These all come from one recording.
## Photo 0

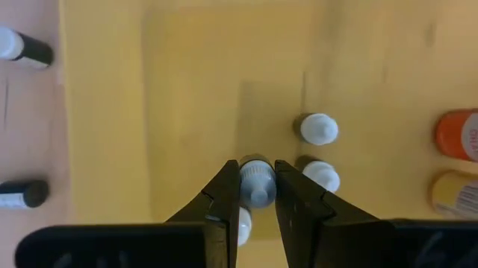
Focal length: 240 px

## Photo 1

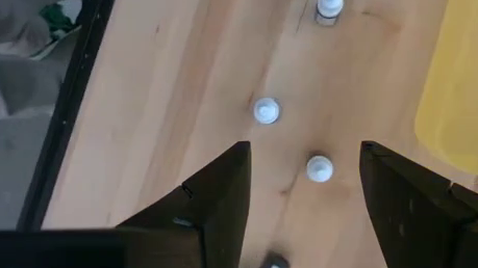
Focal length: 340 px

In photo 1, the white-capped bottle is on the right.
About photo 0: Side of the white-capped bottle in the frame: left.
